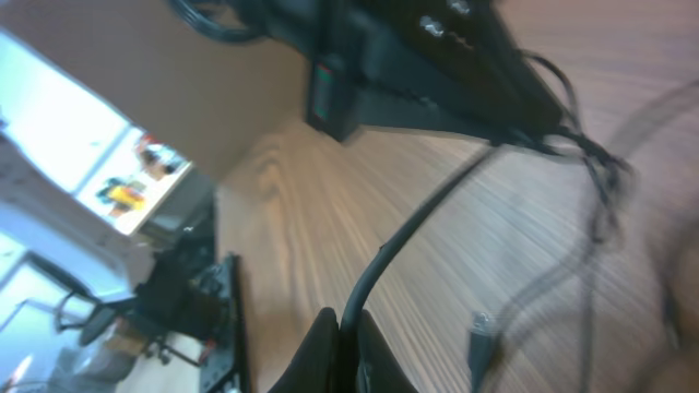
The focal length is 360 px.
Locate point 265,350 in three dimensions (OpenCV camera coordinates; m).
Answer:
(-0.099, 0.193, 0.438)

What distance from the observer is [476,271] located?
304 mm

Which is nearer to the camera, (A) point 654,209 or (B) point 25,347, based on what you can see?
(A) point 654,209

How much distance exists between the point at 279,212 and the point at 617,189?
1.581 feet

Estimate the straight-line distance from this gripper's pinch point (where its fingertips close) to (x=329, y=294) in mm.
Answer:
332

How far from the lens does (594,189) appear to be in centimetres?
27.4

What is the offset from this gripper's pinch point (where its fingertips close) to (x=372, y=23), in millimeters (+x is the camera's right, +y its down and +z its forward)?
(10, -95, 28)

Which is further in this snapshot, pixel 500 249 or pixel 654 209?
pixel 500 249

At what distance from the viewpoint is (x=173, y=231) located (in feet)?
8.27

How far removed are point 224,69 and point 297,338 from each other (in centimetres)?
68.0

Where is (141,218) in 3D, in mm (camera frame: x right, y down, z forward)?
(-1187, 135, 2043)

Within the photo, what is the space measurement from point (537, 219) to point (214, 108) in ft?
2.63

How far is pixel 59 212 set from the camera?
1.112 feet

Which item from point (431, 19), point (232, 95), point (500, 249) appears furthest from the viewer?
point (232, 95)

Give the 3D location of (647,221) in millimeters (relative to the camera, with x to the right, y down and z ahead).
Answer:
(205, 17, 238)

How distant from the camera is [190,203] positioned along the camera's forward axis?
8.167ft

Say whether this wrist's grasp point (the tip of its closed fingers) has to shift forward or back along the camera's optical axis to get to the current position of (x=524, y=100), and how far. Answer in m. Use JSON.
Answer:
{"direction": "forward", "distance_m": 0.036}

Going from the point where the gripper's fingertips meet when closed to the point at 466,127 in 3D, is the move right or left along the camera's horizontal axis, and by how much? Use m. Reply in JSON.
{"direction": "right", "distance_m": 0.048}

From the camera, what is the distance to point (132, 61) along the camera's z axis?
30.76 inches

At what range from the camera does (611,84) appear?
31.4cm

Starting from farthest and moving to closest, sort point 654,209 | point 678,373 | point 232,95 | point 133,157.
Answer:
1. point 133,157
2. point 232,95
3. point 654,209
4. point 678,373

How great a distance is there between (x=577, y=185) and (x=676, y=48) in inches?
5.63

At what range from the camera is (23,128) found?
2.20 m

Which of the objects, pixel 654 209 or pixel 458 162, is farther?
pixel 458 162

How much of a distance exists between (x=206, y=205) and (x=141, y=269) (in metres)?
2.28

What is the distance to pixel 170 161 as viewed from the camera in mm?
1953

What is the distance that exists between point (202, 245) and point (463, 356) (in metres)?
2.46
